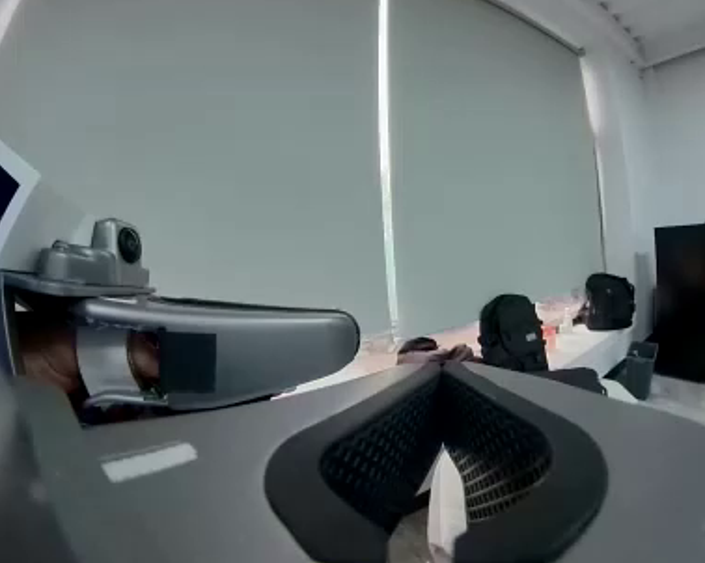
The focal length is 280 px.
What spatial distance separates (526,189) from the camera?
1251mm

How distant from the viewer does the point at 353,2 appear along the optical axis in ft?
2.912

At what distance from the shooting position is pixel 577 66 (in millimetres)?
1288

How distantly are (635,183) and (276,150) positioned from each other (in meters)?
2.323

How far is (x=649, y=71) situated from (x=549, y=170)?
213.8 cm

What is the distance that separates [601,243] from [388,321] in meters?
1.735

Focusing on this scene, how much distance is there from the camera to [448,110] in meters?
1.073

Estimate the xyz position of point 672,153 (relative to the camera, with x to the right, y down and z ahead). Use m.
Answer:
(2.853, -1.054, 1.305)

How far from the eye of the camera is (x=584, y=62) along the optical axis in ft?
4.193

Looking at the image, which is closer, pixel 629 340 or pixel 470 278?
pixel 470 278

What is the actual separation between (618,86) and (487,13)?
4.238ft

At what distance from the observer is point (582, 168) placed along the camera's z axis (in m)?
1.384

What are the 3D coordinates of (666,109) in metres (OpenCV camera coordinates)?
(2.838, -1.517, 1.213)

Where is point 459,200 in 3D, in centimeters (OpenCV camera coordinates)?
(46.4, -35.4, 114.7)

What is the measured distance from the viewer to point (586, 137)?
1.370m

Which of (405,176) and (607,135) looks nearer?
(405,176)

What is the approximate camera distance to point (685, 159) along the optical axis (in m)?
1.204

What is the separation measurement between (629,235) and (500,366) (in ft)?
4.734

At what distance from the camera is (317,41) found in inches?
35.24

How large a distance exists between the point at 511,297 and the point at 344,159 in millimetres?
977

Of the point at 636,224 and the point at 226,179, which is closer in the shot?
the point at 226,179
